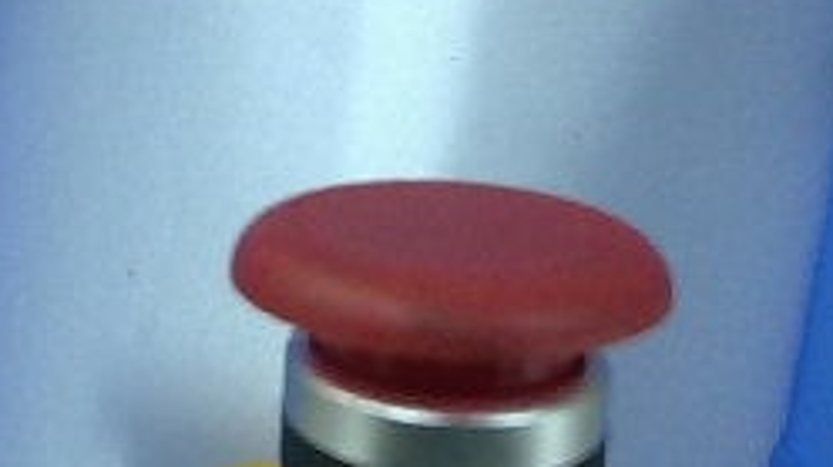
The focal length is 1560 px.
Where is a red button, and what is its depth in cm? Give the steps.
Pixel: (441, 293)
Edge pixels: (246, 295), (670, 295)
Apparent span = 670 - 246 = 424 px
True span ~ 4.1 cm
Depth = focal length * true span / apparent span = 1560 * 4.1 / 424 = 15.1 cm
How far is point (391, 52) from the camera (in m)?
0.316
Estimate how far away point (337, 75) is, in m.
0.316
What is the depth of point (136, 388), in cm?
31.9
